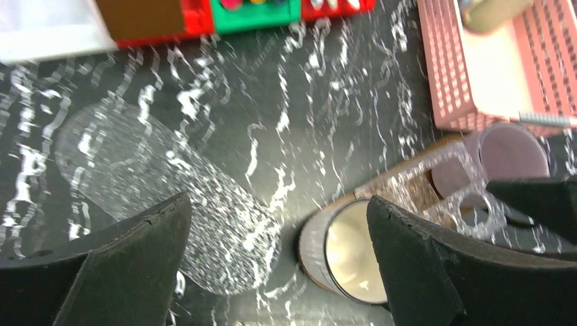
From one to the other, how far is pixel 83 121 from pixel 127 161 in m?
0.073

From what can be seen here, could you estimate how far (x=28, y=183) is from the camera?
32.3 centimetres

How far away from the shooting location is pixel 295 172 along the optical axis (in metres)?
0.383

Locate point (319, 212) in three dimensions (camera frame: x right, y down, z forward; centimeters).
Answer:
(4.3, 5.6, 34.9)

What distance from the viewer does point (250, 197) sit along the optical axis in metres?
0.364

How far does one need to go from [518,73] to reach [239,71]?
47.1 centimetres

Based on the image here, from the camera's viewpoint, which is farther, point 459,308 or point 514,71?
point 514,71

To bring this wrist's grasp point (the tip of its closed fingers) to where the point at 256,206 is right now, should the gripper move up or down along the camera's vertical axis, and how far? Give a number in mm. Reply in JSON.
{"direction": "down", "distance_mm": 33}

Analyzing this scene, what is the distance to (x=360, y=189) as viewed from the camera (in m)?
0.356

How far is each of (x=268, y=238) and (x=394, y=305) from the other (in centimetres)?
25.2

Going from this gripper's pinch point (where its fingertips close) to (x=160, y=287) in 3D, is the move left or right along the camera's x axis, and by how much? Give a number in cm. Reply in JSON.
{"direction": "left", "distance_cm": 4.4}

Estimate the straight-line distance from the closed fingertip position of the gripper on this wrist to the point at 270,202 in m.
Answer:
0.220

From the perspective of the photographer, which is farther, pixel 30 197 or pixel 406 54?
pixel 406 54

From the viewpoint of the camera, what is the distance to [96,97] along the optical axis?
0.361 m

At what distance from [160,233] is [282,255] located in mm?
261

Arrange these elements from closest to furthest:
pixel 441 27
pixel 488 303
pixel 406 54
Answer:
pixel 488 303 → pixel 441 27 → pixel 406 54

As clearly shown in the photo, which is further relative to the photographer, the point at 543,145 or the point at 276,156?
the point at 543,145

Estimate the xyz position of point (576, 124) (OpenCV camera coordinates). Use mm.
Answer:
(385, -54, 382)

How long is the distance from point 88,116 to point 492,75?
60.6 centimetres

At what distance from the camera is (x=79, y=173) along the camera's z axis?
0.335 m

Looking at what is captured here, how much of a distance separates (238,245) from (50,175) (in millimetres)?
228

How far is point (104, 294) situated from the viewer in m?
0.076

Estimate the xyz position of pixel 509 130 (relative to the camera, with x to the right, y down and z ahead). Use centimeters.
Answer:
(25.6, -4.1, 32.9)

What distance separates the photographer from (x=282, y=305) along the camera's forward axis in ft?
1.113

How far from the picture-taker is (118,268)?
8.2 centimetres

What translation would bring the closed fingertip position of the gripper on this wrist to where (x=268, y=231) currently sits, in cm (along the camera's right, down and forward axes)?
(-1.6, 6.2, 20.8)

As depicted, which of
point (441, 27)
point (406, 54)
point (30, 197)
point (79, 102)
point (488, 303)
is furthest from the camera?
point (406, 54)
